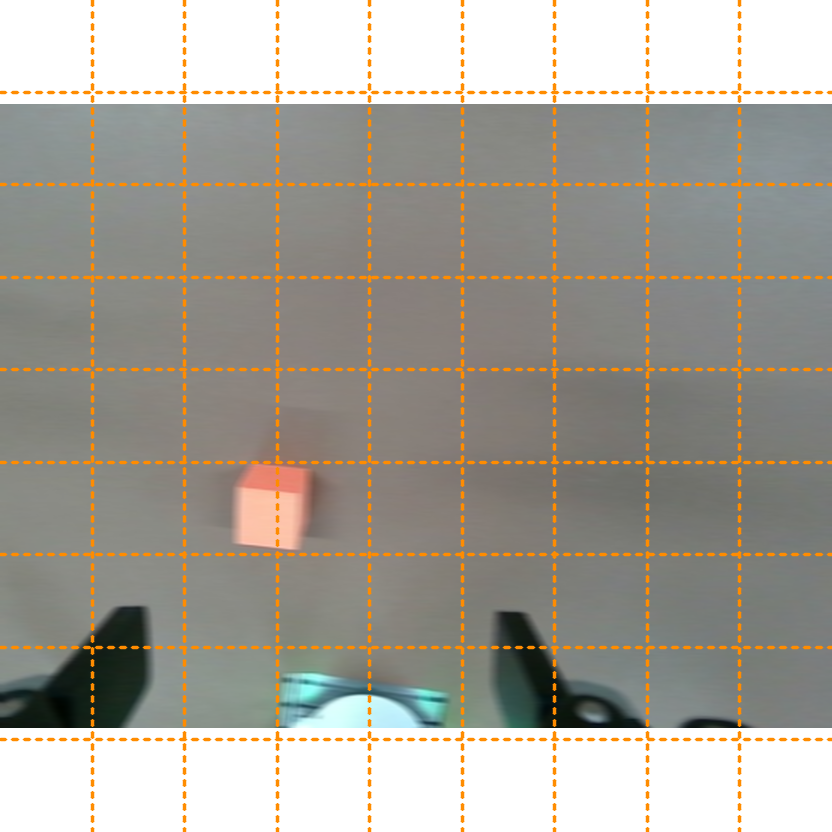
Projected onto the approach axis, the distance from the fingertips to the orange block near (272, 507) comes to 39.8cm.
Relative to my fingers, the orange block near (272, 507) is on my left.
